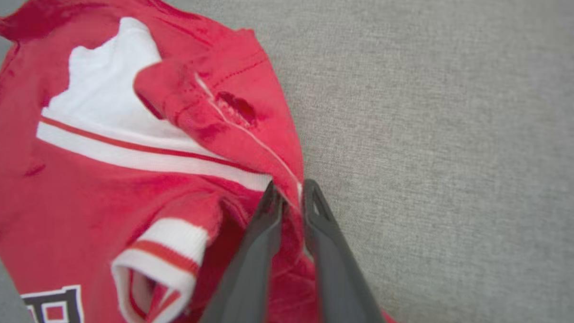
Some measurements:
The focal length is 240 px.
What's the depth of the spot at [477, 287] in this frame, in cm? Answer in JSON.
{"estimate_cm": 10.3}

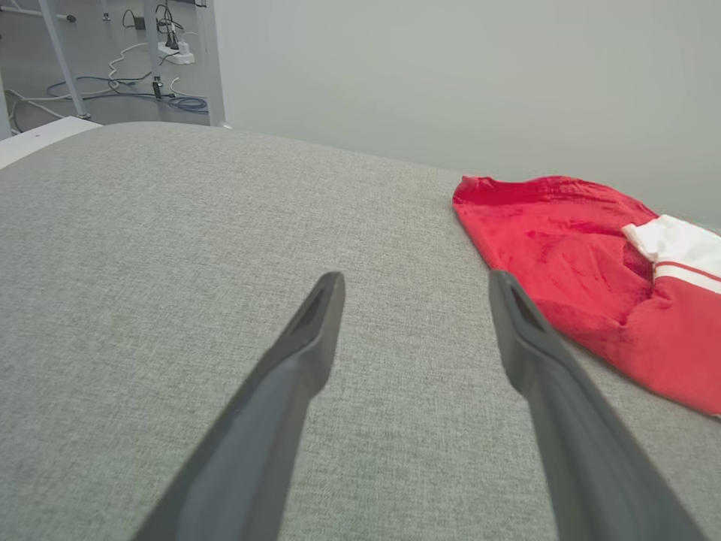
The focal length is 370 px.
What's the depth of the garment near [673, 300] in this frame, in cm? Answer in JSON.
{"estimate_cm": 22.2}

